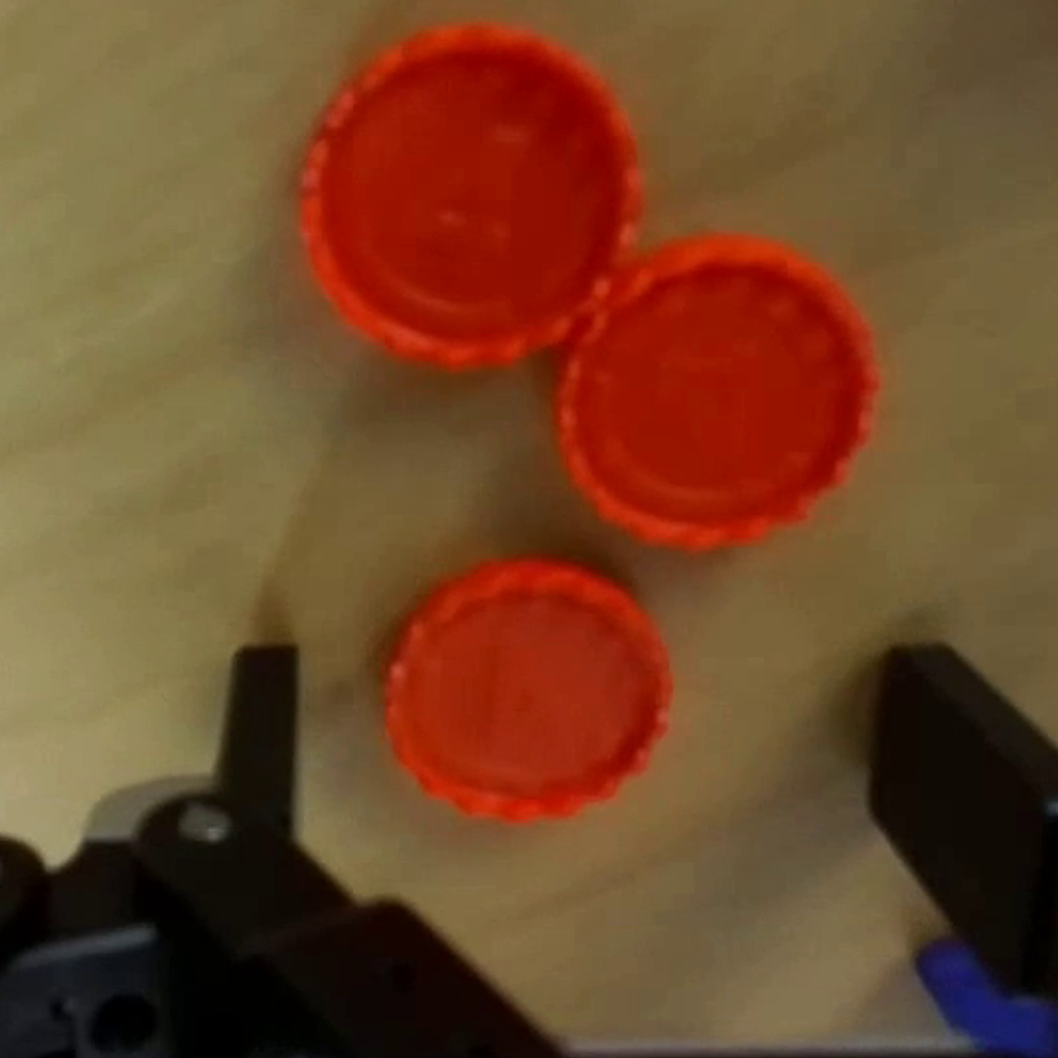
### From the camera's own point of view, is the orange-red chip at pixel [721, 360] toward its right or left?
right

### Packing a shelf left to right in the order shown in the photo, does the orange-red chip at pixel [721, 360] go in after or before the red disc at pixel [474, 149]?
after

